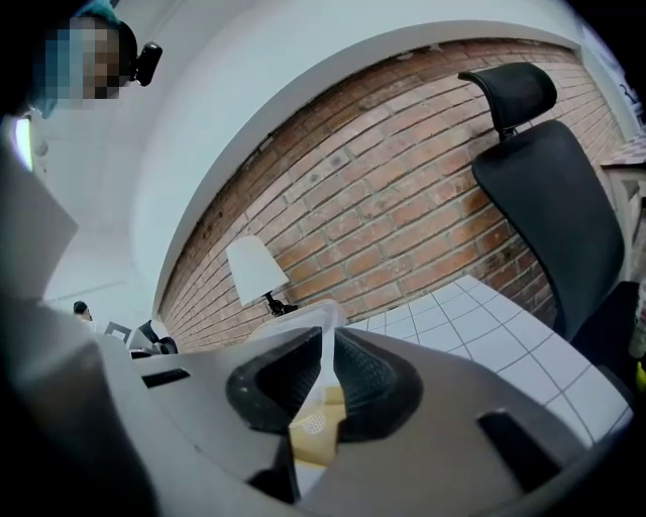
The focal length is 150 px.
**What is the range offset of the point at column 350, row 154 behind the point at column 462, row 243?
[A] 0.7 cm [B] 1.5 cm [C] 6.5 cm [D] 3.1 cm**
[C]

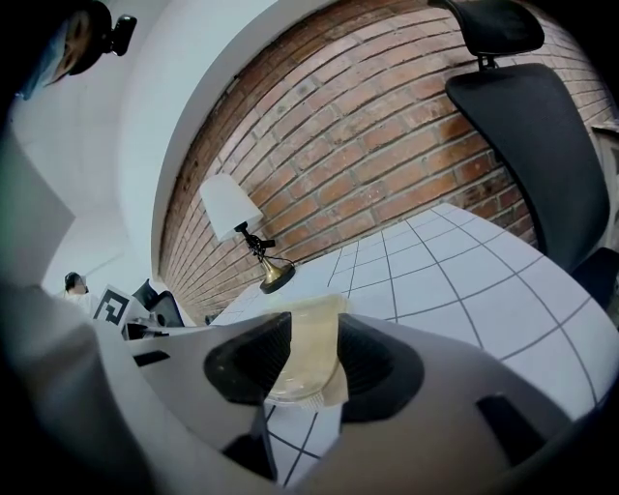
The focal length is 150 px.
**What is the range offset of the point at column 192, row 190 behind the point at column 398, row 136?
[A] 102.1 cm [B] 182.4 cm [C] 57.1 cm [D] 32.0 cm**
[D]

